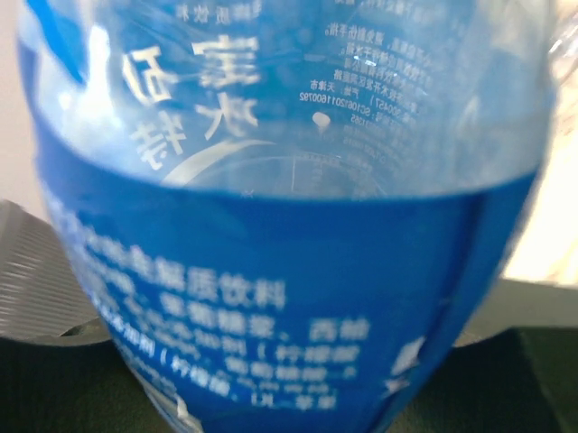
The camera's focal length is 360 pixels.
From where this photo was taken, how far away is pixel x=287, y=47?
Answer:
roughly 0.184m
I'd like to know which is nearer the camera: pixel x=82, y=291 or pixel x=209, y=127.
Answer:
pixel x=209, y=127
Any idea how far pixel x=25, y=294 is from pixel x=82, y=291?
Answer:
roughly 0.058m
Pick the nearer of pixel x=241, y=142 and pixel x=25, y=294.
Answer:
pixel x=241, y=142
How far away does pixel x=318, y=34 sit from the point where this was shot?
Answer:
roughly 0.185m
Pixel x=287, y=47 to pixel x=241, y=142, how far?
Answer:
roughly 0.055m
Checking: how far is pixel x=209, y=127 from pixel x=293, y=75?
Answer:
roughly 0.053m
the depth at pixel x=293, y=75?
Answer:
roughly 0.188m
